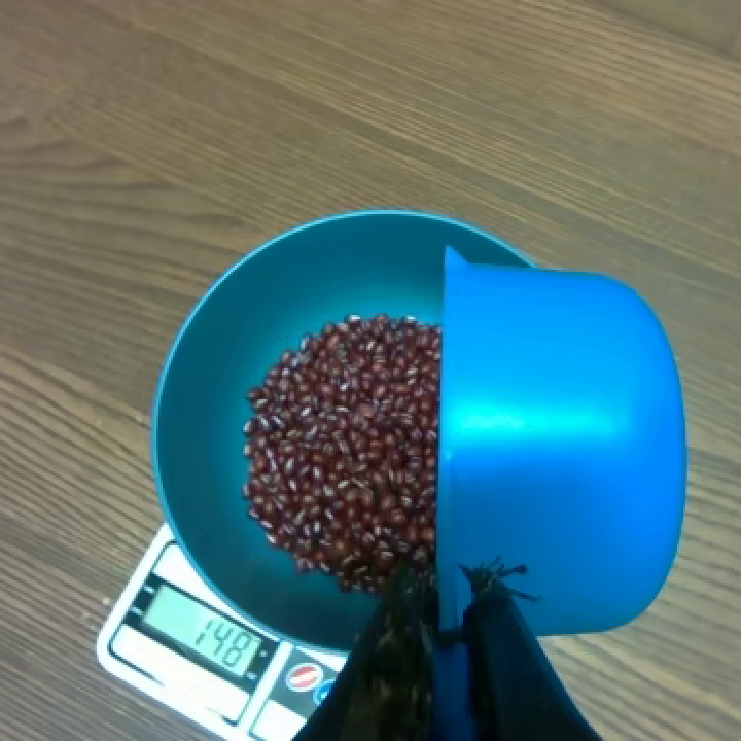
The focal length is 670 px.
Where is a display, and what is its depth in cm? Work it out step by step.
Position in the image: (204, 630)
Edges: (150, 601), (250, 658)
Span in pixels = √((250 - 150)² + (658 - 601)²) = 115 px
Actual span ≈ 5.2 cm
Depth = focal length × actual span / span in pixels = 670 × 5.2 / 115 = 30.3 cm
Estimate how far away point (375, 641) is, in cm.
7.1
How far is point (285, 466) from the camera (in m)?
0.282
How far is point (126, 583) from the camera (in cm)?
31.4
